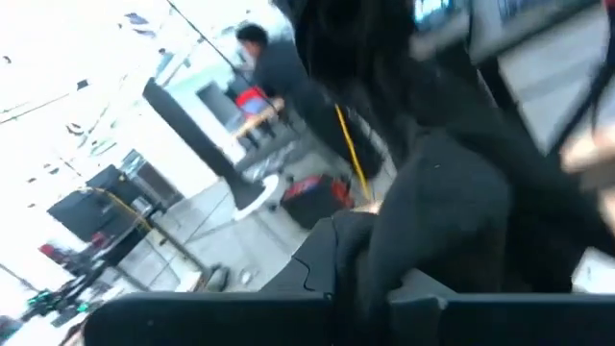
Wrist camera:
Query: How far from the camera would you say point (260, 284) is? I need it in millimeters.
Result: About 2490 mm.
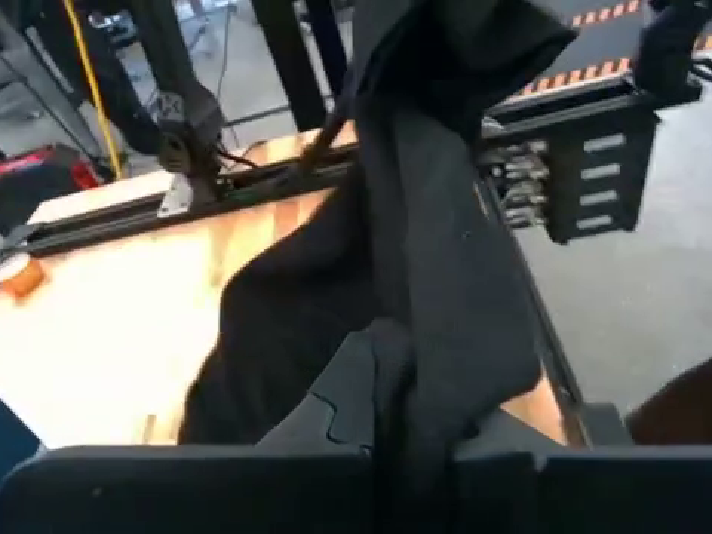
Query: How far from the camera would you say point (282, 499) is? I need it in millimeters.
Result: About 35 mm.
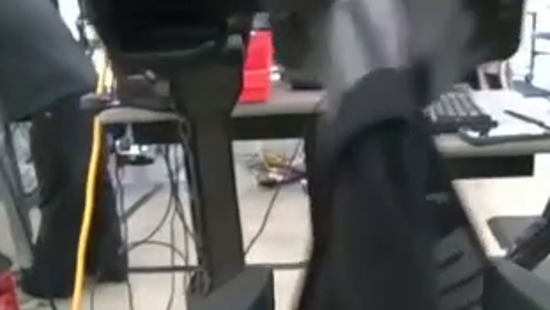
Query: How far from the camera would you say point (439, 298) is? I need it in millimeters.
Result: About 95 mm.
